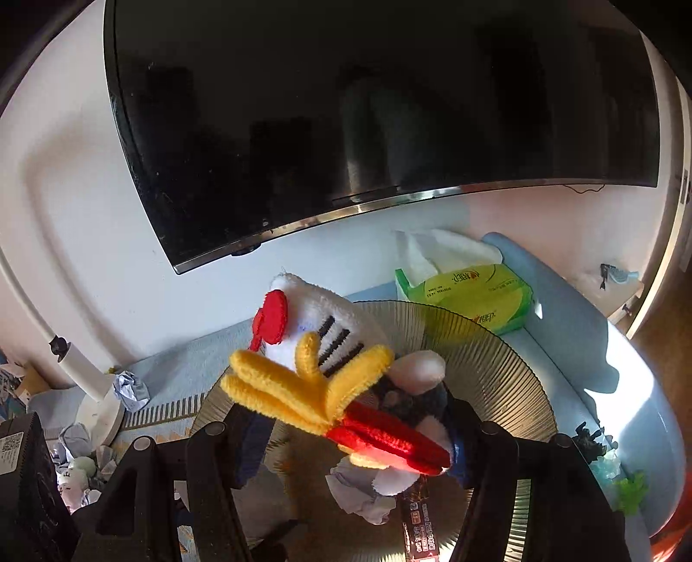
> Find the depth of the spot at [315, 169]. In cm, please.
It's roughly 16.1cm from the lens.
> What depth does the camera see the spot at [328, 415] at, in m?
Around 0.061m.
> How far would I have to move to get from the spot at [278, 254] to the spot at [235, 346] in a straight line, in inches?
5.2in or so.
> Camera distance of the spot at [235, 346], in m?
Close to 0.315m.
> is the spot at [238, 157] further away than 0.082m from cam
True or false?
true
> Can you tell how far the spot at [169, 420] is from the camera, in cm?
Estimated at 24.8cm.
